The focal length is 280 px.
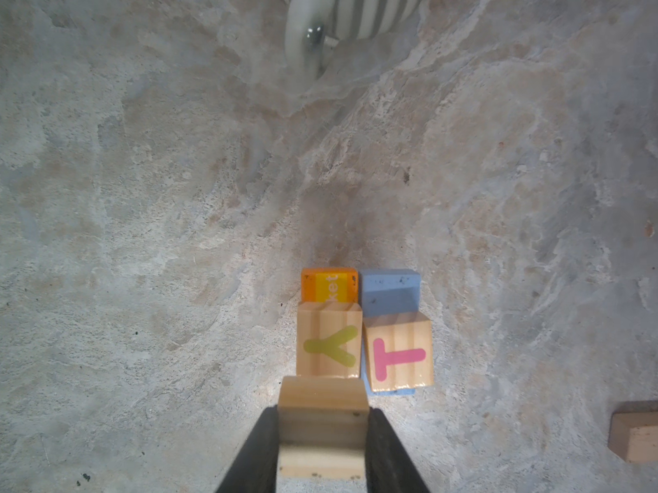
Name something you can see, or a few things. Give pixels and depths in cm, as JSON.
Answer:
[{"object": "plain wood block", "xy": [323, 422], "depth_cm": 8.5}, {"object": "orange-yellow block", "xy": [328, 286], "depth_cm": 13.4}, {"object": "light blue brick", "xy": [389, 288], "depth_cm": 13.6}]

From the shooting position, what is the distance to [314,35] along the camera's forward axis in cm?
12.0

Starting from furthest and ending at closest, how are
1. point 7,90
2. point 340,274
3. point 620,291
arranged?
point 620,291
point 7,90
point 340,274

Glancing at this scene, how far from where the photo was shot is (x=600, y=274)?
0.207 meters

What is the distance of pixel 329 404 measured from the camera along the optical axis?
0.087 metres

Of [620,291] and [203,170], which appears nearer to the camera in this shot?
[203,170]

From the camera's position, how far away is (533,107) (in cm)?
19.4

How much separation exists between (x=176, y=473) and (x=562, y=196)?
344 mm

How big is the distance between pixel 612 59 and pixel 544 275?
135 mm

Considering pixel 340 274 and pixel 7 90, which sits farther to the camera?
pixel 7 90

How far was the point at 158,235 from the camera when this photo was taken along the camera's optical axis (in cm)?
18.6

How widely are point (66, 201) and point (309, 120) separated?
0.170m

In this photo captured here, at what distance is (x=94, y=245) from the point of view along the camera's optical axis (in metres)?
0.184

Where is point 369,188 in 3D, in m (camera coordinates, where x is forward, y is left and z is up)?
(0.192, -0.027, 0.036)

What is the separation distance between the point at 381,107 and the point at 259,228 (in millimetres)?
111

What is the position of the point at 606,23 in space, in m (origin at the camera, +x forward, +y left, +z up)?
(0.192, -0.174, 0.131)

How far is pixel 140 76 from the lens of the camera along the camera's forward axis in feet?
0.582

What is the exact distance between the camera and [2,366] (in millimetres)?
188
